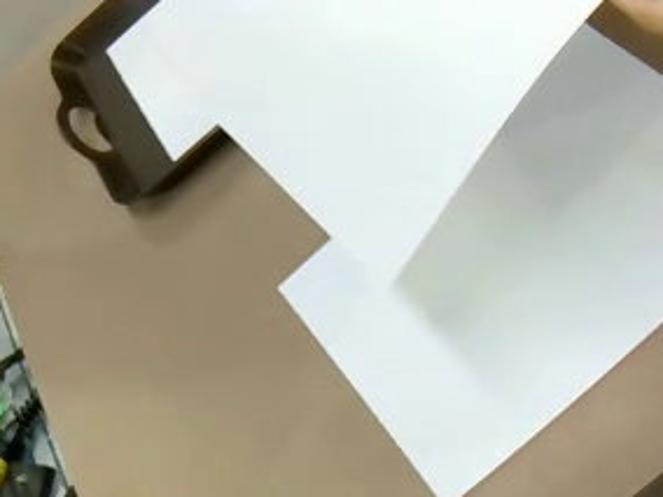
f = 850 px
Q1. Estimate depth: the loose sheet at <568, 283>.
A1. 0.501 metres

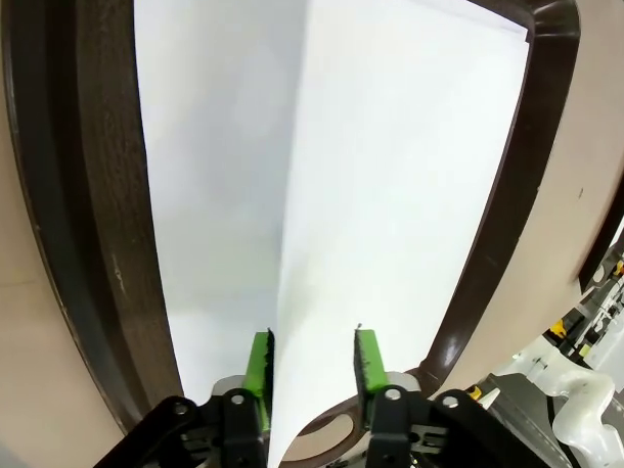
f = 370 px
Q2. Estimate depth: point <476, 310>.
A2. 0.292 metres

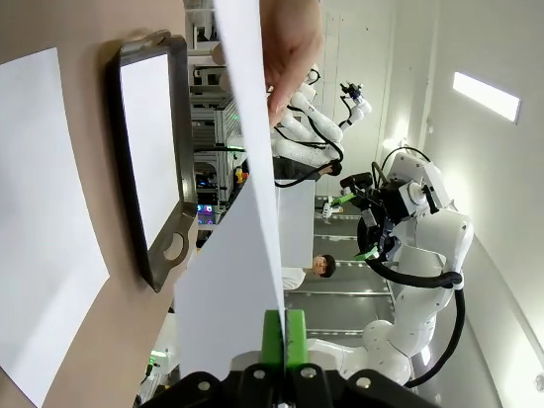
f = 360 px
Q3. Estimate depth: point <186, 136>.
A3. 0.702 metres

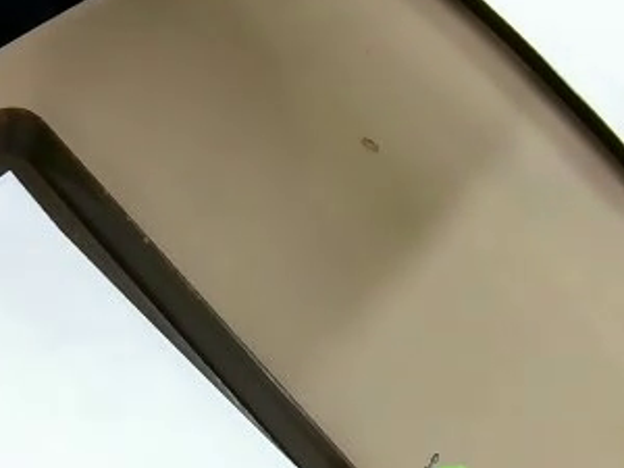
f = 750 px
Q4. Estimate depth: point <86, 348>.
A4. 0.448 metres

